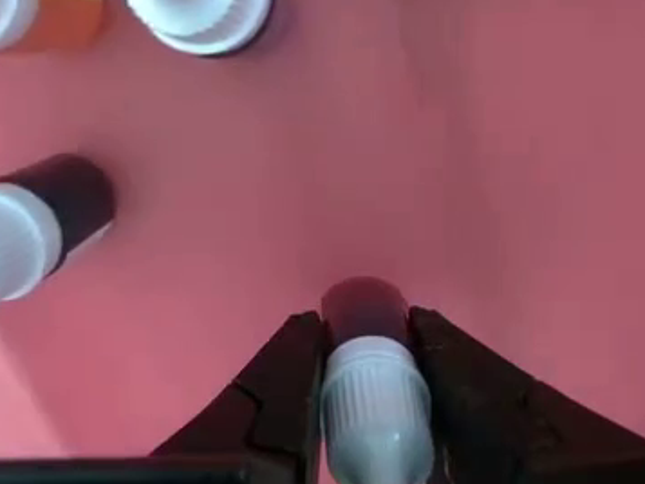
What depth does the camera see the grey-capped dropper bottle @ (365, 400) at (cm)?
roughly 7.9 cm
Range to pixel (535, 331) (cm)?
roughly 12.6 cm
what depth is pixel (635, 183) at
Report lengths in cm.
roughly 11.5 cm
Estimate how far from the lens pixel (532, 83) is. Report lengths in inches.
roughly 4.3 in
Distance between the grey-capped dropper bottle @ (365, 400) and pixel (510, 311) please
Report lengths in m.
roughly 0.057 m
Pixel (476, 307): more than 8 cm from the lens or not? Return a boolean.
true
